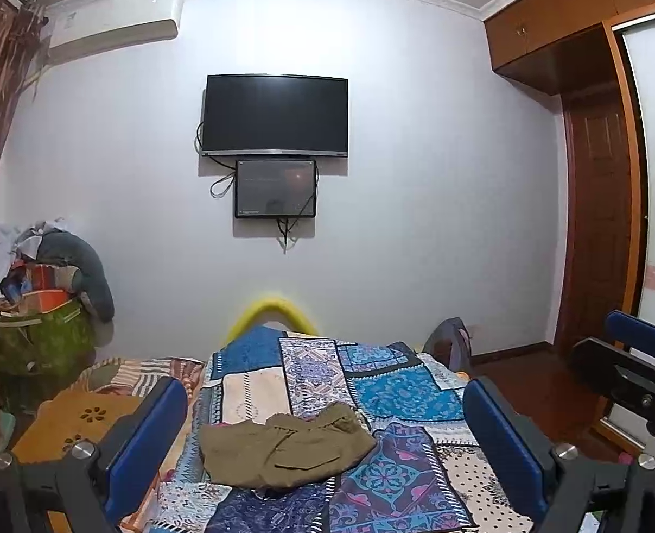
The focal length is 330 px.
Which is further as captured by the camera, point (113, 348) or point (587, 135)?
point (587, 135)

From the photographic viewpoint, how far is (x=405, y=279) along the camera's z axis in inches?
73.21

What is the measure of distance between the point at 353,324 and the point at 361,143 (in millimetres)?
986

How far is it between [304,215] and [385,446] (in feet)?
4.141

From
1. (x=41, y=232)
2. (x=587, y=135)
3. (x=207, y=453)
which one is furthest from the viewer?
(x=587, y=135)

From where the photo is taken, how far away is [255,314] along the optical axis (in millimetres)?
1677

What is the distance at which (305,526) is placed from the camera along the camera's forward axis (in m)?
0.374

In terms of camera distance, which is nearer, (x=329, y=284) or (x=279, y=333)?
(x=279, y=333)

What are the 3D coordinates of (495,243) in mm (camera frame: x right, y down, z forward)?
(1086, -162, 1971)

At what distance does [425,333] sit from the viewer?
1942mm

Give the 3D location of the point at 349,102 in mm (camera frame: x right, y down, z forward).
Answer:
(118, -886, 1654)

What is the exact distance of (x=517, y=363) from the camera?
2042 mm

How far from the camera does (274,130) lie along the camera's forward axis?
153.1 centimetres

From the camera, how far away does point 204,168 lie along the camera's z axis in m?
1.554

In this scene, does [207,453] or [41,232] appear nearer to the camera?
[207,453]

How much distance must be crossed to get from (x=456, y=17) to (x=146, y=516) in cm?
278.4

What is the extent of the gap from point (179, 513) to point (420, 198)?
179.5cm

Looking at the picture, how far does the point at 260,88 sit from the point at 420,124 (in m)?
0.908

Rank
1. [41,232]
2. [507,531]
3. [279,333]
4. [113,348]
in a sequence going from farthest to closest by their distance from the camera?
[113,348]
[41,232]
[279,333]
[507,531]

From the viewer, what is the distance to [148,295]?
1564 millimetres

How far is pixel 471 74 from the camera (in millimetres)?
1776

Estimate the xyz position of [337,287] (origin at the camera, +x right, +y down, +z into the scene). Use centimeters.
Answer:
(5.2, 10.9, 177.9)

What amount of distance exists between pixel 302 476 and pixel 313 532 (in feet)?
0.520
